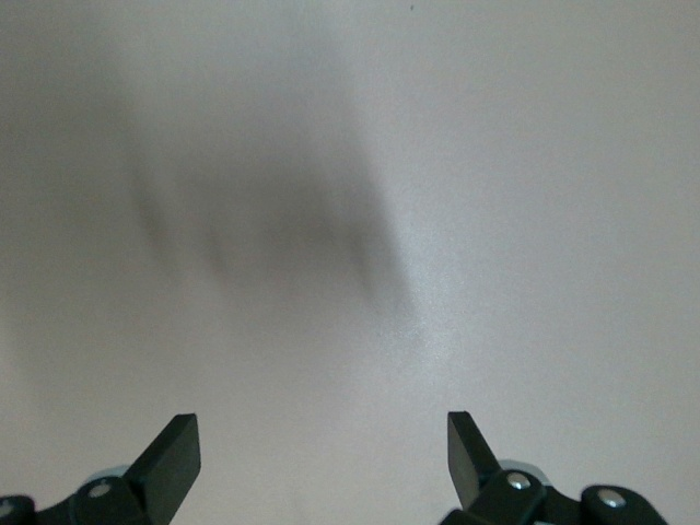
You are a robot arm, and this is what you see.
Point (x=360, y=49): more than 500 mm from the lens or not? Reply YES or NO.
NO.
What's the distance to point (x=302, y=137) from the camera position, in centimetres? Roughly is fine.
28 cm.
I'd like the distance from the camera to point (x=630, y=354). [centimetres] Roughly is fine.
28 cm.
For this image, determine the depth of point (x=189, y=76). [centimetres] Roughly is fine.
27 cm.
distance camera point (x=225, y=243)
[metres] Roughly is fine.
0.28 m.
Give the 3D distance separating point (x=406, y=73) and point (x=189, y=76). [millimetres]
141 mm.
